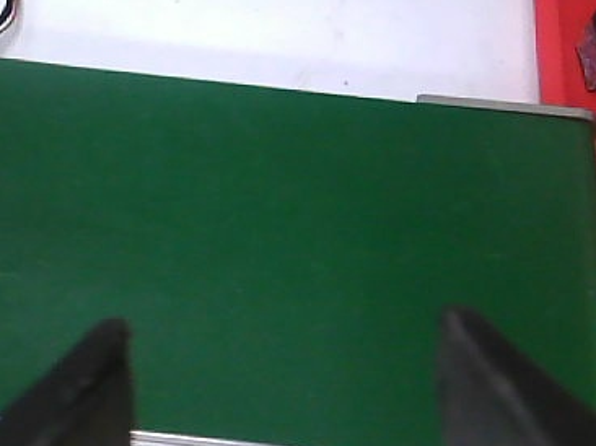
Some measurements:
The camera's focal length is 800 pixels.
Of the two, point (150, 300) and point (69, 368), the farther is point (150, 300).
Going straight from point (168, 199) to point (111, 152) covers 3.2 cm.
A string stretched from point (297, 161) to point (69, 368) would measure 23.4 cm.
